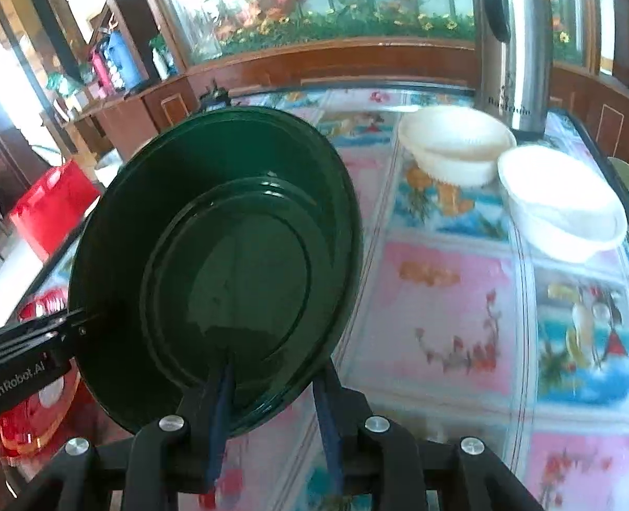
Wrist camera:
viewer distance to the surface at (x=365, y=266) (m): 0.282
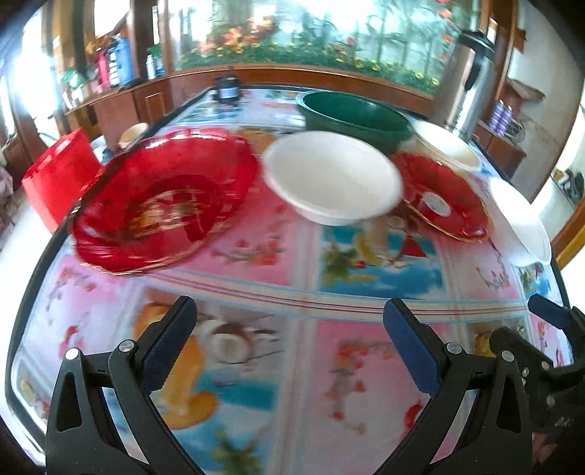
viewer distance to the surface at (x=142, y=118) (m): 1.026
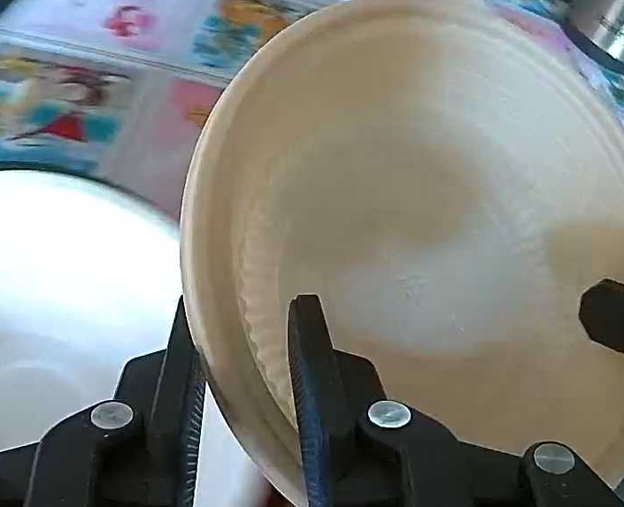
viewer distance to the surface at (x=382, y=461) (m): 0.078
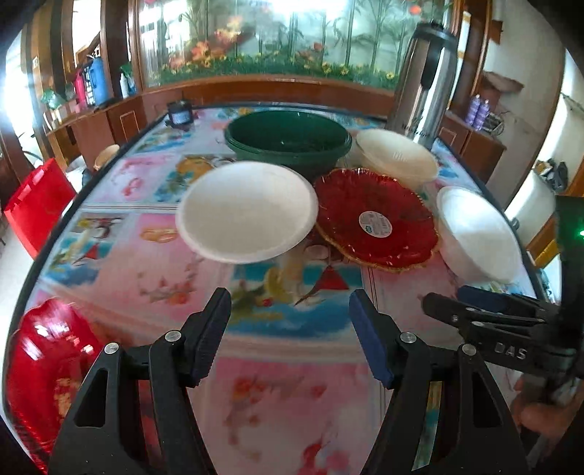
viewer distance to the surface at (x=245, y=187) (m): 0.231
